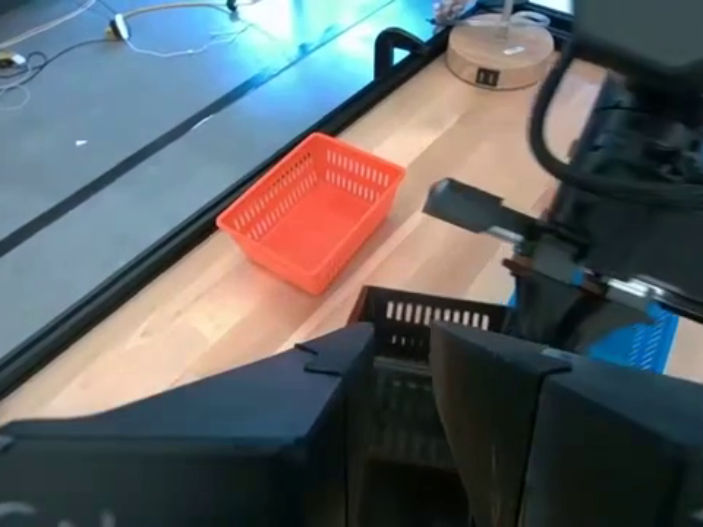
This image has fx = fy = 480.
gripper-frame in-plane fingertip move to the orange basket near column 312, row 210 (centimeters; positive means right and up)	-6, -6
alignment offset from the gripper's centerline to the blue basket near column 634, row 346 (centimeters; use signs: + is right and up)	22, -14
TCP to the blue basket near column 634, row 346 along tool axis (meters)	0.25
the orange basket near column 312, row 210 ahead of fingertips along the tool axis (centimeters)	39
